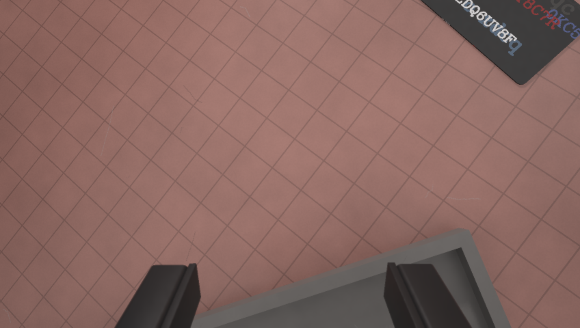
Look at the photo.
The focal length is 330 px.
Seen from the camera, the card @ (513, 30) lies at a depth of 18.1 cm.
The depth at point (99, 72) is 21.7 cm.
Given point (327, 279) and point (290, 4), the farther one from the lens is point (290, 4).
